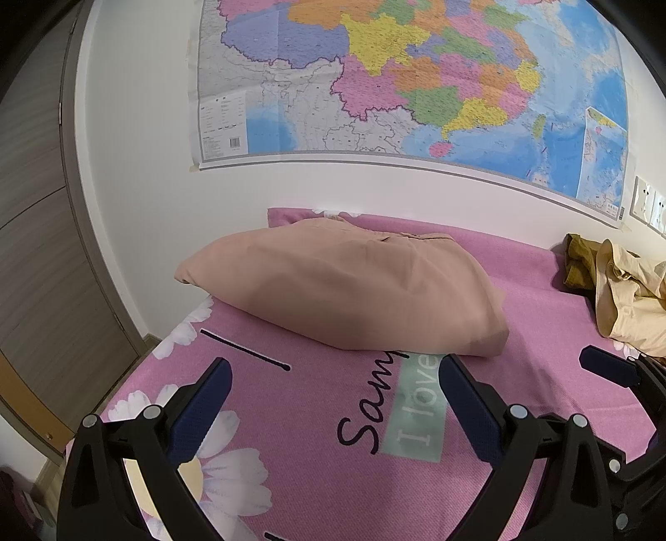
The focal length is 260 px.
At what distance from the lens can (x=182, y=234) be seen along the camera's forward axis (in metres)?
0.564

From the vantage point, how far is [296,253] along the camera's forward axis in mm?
291

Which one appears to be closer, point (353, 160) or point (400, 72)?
point (400, 72)

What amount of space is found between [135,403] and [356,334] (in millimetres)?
216

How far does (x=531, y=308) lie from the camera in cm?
26.4

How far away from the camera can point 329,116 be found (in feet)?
1.127

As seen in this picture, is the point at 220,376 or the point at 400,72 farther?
the point at 400,72

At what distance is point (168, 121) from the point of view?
0.393 meters

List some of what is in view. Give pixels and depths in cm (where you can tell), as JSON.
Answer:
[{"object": "white wall sockets", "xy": [649, 207]}, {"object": "pink bed sheet", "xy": [542, 316], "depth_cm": 24.8}]

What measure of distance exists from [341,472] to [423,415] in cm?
7.4

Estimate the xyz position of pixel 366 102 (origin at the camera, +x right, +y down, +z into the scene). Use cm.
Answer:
(5.3, -27.7, 31.6)

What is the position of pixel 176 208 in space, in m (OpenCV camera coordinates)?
(-0.380, -0.187, 0.521)

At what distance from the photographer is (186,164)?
0.446m

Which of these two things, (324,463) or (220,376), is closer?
(220,376)

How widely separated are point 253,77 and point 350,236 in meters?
0.336

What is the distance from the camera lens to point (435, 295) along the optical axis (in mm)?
229

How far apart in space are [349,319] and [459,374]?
15.1 cm

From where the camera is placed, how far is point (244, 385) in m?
0.193
